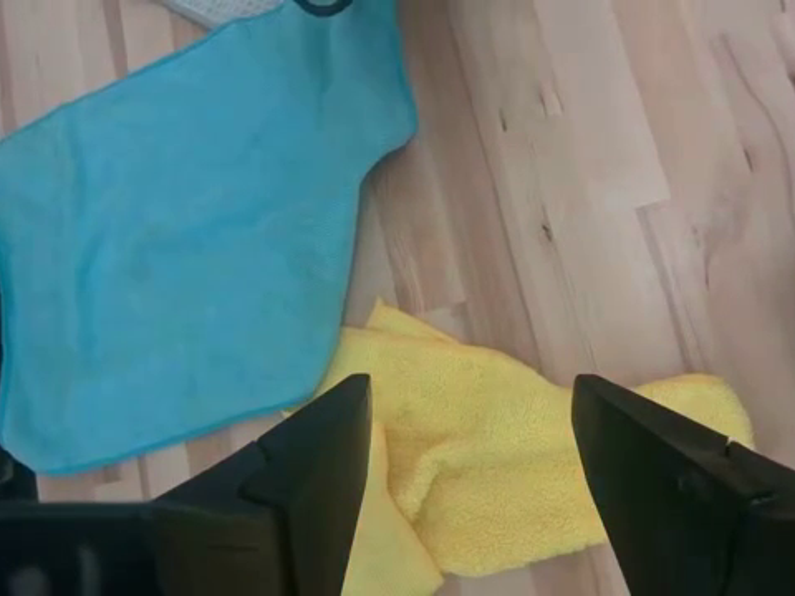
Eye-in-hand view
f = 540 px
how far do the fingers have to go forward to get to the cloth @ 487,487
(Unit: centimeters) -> 16.0
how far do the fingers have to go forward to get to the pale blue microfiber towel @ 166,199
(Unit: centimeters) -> 30.9
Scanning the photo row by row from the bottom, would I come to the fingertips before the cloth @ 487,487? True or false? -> False
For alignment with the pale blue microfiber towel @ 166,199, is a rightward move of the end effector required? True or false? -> False
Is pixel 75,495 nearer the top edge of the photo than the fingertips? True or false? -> False
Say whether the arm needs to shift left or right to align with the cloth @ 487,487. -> right
